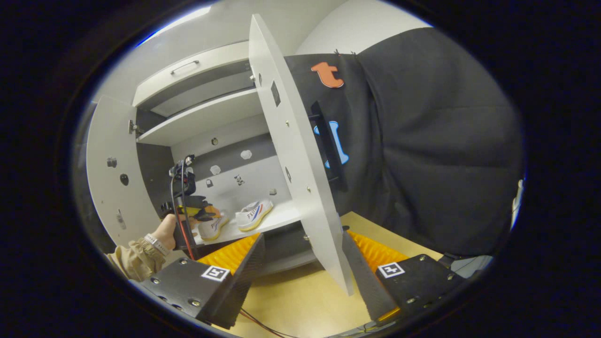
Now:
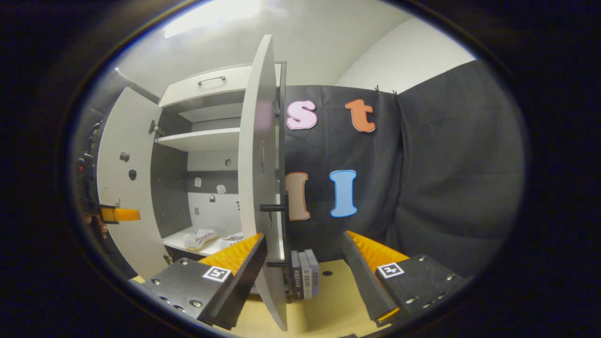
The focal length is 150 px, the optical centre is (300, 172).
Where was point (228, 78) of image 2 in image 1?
[201, 60]
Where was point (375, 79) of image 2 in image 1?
[332, 44]
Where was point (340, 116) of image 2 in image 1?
[309, 78]
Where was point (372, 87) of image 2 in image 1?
[332, 51]
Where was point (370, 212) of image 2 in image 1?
[361, 157]
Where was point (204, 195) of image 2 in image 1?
[200, 182]
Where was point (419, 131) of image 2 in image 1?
[385, 80]
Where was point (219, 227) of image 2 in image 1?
[227, 210]
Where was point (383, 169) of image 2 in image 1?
[361, 117]
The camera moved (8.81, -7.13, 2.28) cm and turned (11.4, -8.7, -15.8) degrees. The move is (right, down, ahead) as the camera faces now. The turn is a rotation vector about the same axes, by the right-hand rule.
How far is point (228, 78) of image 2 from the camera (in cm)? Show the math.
Match in image 1: (201, 60)
Lens distortion: too large to triangulate
Estimated depth ≈ 39.8 cm
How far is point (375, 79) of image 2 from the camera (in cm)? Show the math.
Match in image 1: (332, 44)
Lens distortion: too large to triangulate
Estimated depth ≈ 100.2 cm
